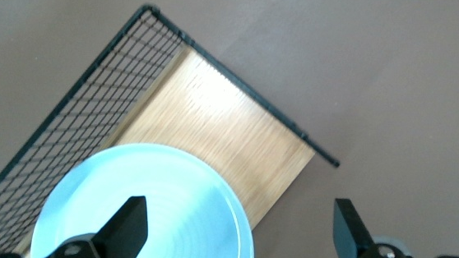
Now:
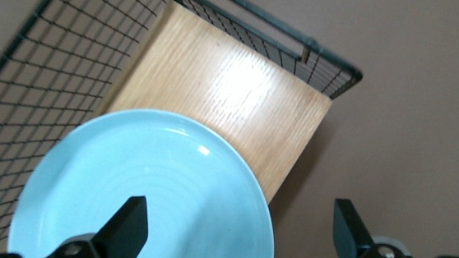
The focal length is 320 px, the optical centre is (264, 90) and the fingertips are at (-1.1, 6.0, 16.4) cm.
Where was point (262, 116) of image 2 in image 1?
[255, 157]
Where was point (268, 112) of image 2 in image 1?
[260, 155]
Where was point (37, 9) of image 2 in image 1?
[83, 77]
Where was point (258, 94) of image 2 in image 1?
[254, 138]
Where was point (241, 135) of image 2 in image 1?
[235, 172]
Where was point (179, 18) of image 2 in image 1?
[193, 60]
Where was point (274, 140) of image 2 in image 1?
[263, 178]
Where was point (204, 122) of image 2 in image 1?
[204, 158]
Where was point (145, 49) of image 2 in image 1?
[159, 86]
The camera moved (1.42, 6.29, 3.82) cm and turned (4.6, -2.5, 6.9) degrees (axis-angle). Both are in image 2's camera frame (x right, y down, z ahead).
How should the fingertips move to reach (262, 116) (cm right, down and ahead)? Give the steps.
In image 1: (255, 157)
Lens distortion: small
With the camera's turn undone = (255, 157) rotated by (-4.6, 2.5, -6.9) degrees = (279, 184)
Shift in y = 184 - 116 = 68 px
Pixels from centre = 184 - 90 = 94 px
Depth = (focal length * move down - pixels from centre * move ahead) / shift = (320 * 6.29 - 94 * 3.82) / 68 = (2012.8 - 359.08) / 68 = 1653.72 / 68 = 24.3 cm
Right of the camera = (x - centre x) * depth / focal length = (262 - 264) * 24.3 / 320 = -0.2 cm
Down from the camera = (y - centre y) * depth / focal length = (116 - 90) * 24.3 / 320 = 2.0 cm
Offset = (right, down, depth) - fingertips = (-0.2, 2.0, 24.3) - (-1.1, 6.0, 16.4) = (0.9, -4.0, 7.9) cm
Is that point where the fingertips would close? no
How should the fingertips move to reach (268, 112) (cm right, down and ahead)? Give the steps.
In image 1: (260, 155)
Lens distortion: small
With the camera's turn undone = (260, 155) rotated by (-4.6, 2.5, -6.9) degrees = (284, 181)
Shift in y = 181 - 112 = 69 px
Pixels from centre = 181 - 90 = 91 px
Depth = (focal length * move down - pixels from centre * move ahead) / shift = (320 * 6.29 - 91 * 3.82) / 69 = (2012.8 - 347.62) / 69 = 1665.18 / 69 = 24.1 cm
Right of the camera = (x - centre x) * depth / focal length = (268 - 264) * 24.1 / 320 = 0.3 cm
Down from the camera = (y - centre y) * depth / focal length = (112 - 90) * 24.1 / 320 = 1.7 cm
Offset = (right, down, depth) - fingertips = (0.3, 1.7, 24.1) - (-1.1, 6.0, 16.4) = (1.4, -4.3, 7.7) cm
Is that point where the fingertips would close? no
